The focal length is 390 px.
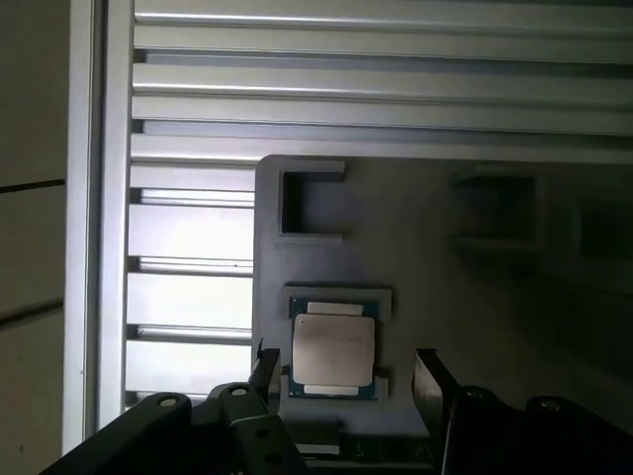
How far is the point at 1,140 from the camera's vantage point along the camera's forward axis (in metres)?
1.045

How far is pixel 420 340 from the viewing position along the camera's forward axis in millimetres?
217

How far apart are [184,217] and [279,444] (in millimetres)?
168

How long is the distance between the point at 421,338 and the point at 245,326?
10.0 centimetres

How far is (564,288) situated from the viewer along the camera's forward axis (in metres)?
0.215

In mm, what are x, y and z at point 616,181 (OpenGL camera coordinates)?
(166, 34, -214)

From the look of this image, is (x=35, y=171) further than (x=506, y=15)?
Yes

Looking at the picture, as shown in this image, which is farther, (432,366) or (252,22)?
(252,22)

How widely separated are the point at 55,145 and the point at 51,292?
397 mm

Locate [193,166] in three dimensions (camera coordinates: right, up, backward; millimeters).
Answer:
(-71, 43, -222)

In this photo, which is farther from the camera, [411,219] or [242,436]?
[411,219]

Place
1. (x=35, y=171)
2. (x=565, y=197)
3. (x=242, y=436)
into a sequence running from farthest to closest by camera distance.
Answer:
(x=35, y=171)
(x=565, y=197)
(x=242, y=436)

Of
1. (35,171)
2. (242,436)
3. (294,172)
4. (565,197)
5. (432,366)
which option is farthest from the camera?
(35,171)

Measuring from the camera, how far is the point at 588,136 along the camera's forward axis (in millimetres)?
219

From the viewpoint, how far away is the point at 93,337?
0.747 ft

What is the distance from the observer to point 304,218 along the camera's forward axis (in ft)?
0.706

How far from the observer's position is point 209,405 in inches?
4.26

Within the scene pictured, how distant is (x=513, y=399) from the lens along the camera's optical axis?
0.218m

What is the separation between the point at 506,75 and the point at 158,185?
8.15 inches

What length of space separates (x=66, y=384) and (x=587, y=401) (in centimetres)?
30.0

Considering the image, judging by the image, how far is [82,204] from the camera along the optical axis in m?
0.223

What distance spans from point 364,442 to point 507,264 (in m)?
0.127

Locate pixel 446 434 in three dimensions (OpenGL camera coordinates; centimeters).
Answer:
(3.6, -5.4, -11.0)
